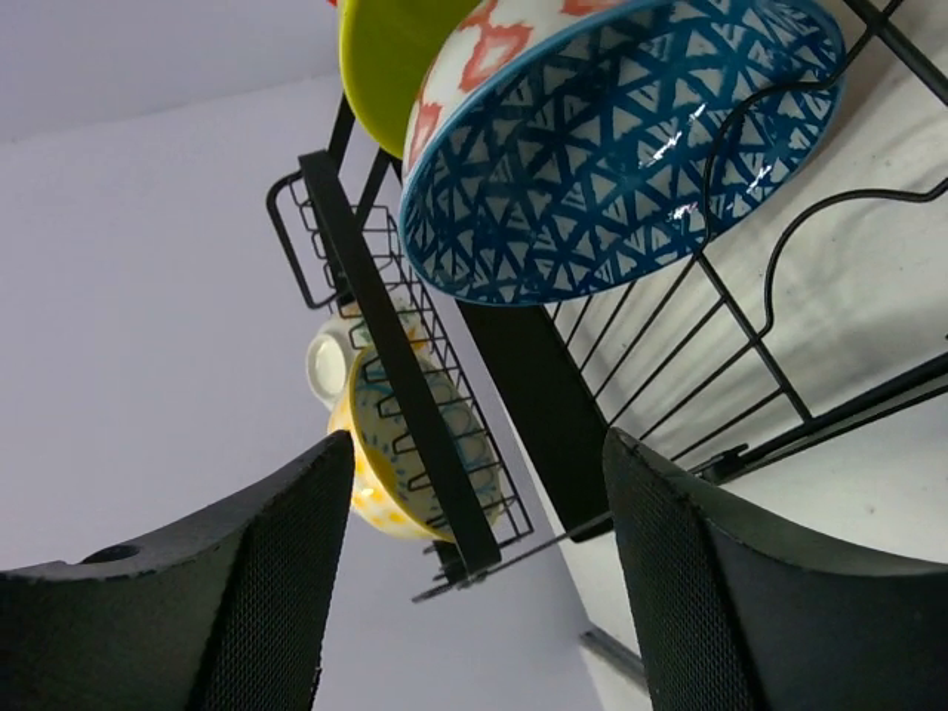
How far in front of the end effector tip, along its axis, is the rack at pixel column 560, row 422? Use inches. Digits only.
Answer:
3.8
Is my end effector aligned on the blue bowl at pixel column 554, row 191 inside 0.5 inches?
Answer:
No
Estimate depth: the yellow bowl at pixel column 393, row 495. Use inches. Digits only.
Answer:
10.7
How far forward of the tool tip is the blue bowl at pixel column 554, row 191, along the tool axis? Use inches. Digits only.
Answer:
3.5
